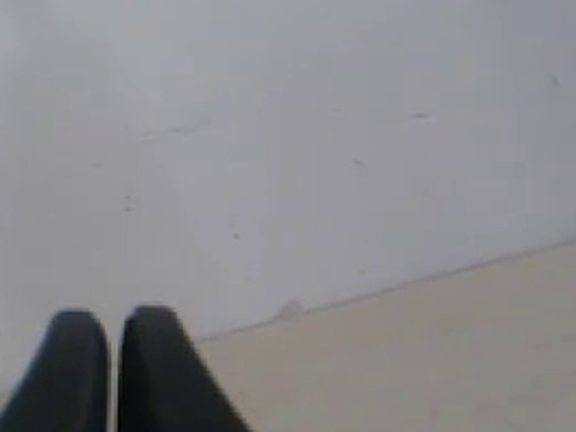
i need the depth for the spot at pixel column 3, row 256
Report lengths in cm. Leave out the unit.
Answer: 78.0
I want to know how far the spot at pixel column 276, row 70 is from the spot at pixel column 3, row 256. Report lengths in cm. Leave out the unit.
Answer: 25.4
I need the actual distance from the spot at pixel column 188, row 188 to the spot at pixel column 1, row 86, not the on-screen one. Report lengths in cm. Leave out the unit.
Answer: 14.8
Is the spot at pixel column 188, row 188 out past 33 cm from the camera?
Answer: yep
Quick check: how far is the spot at pixel column 101, row 142 from the spot at pixel column 79, row 44? Report lengths in cm. Leave out the unit.
Answer: 7.1
Tell me if the spot at pixel column 101, row 142 is beyond 100 cm from the camera.
Answer: nope
